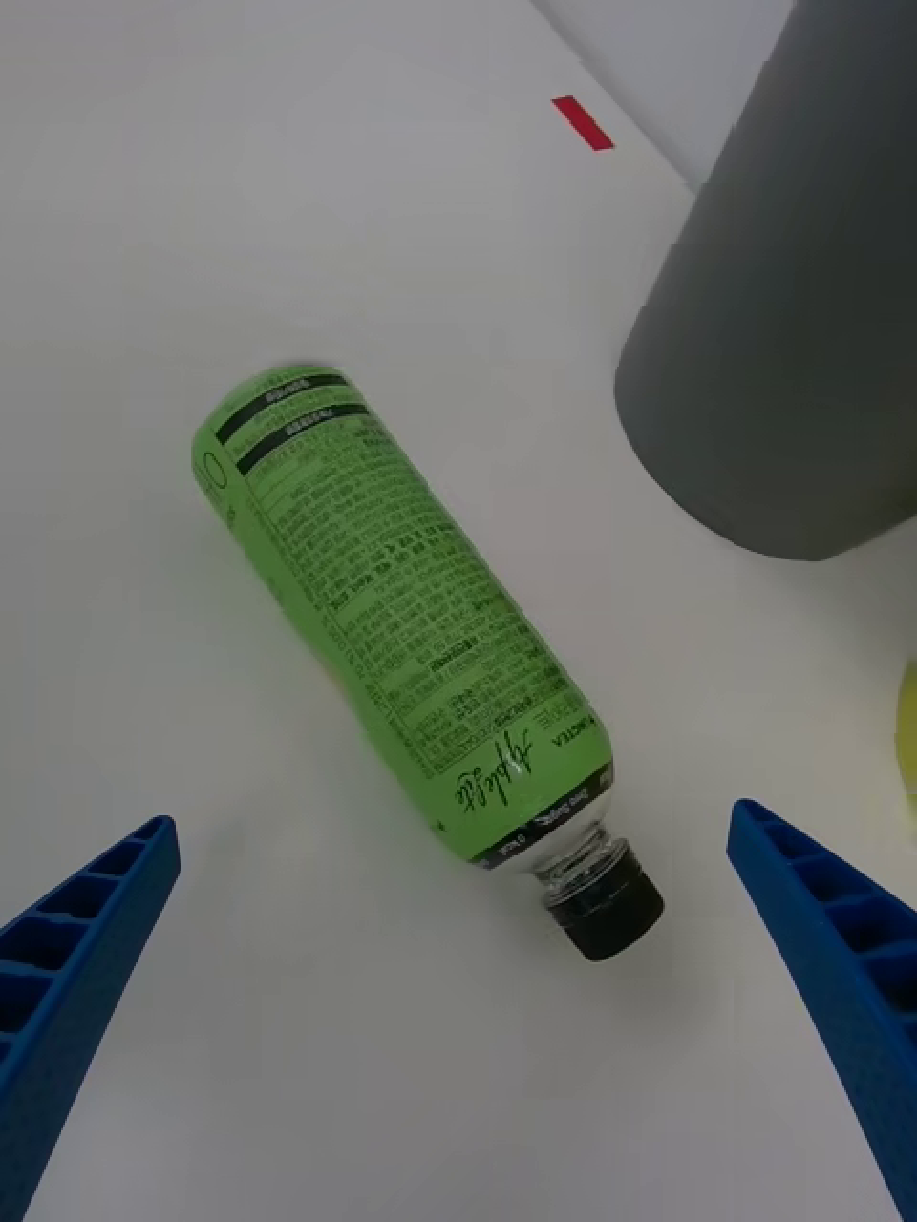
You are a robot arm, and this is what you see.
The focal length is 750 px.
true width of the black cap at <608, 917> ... 3 centimetres.
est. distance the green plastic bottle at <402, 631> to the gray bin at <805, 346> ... 17 centimetres.
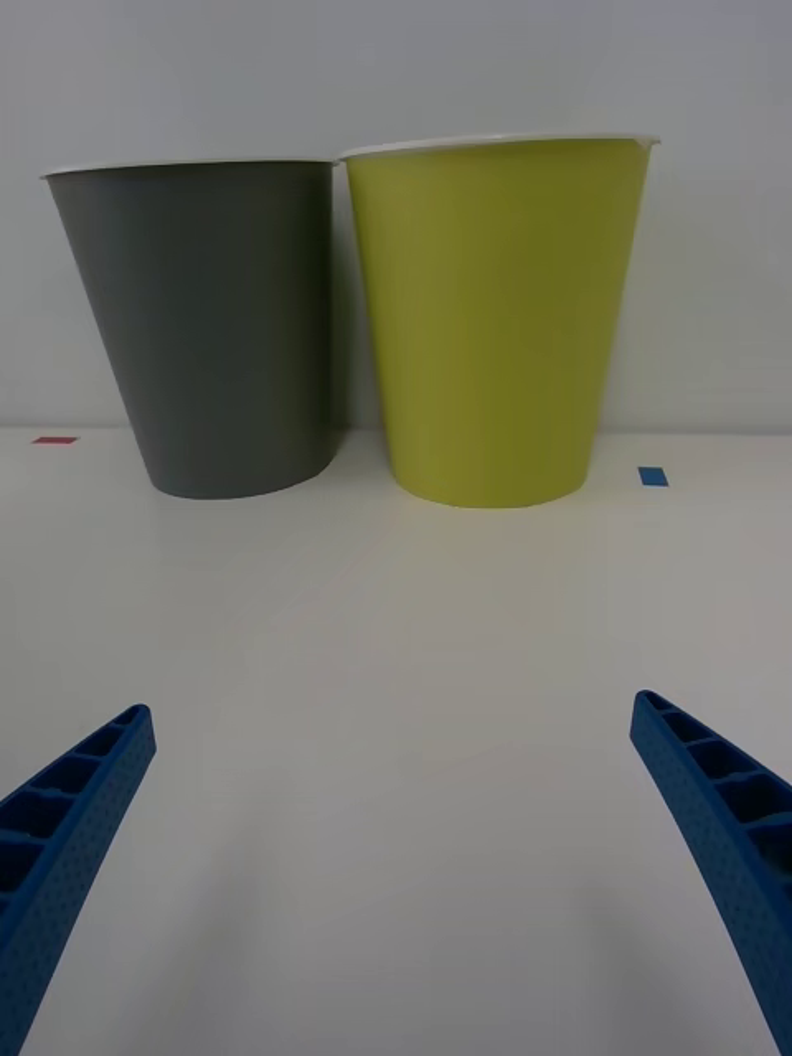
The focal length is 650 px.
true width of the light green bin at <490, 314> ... 17 centimetres.
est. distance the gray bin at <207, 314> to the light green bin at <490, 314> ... 19 centimetres.
